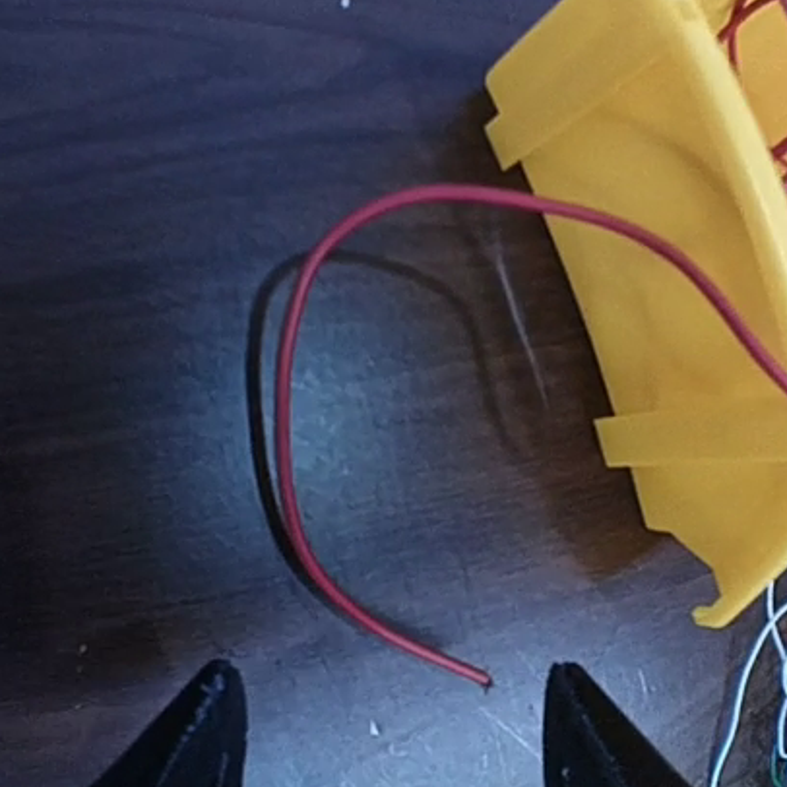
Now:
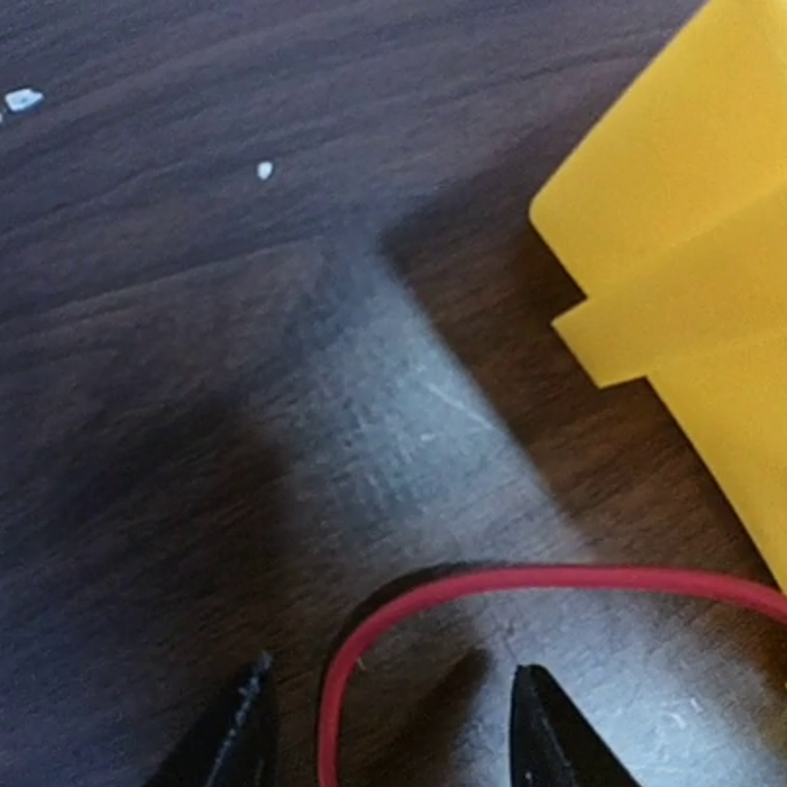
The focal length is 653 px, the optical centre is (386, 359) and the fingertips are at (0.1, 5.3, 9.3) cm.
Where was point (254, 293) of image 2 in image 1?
[320, 53]
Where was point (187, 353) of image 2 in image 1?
[269, 66]
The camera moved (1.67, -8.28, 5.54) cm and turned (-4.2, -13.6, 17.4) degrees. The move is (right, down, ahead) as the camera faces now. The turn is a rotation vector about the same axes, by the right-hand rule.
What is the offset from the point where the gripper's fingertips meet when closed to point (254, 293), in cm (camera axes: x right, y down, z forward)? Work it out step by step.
In image 1: (320, 53)
Lens distortion: too large to triangulate
Depth ≈ 11.0 cm
Right of the camera = (x - centre x) × depth / focal length = (254 - 386) × 11.0 / 653 = -2.2 cm
Down from the camera = (y - centre y) × depth / focal length = (293 - 359) × 11.0 / 653 = -1.1 cm
Offset = (right, down, depth) - fingertips = (-2.2, -1.1, 11.0) - (0.1, 5.3, 9.3) = (-2.3, -6.4, 1.7) cm
Between the fingers? no
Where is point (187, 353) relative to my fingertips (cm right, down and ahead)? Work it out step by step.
In image 1: (269, 66)
Lens distortion: too large to triangulate
Depth ≈ 10.8 cm
Right of the camera = (x - centre x) × depth / focal length = (187 - 386) × 10.8 / 653 = -3.3 cm
Down from the camera = (y - centre y) × depth / focal length = (353 - 359) × 10.8 / 653 = -0.1 cm
Offset = (right, down, depth) - fingertips = (-3.3, -0.1, 10.8) - (0.1, 5.3, 9.3) = (-3.4, -5.4, 1.5) cm
Between the fingers? no
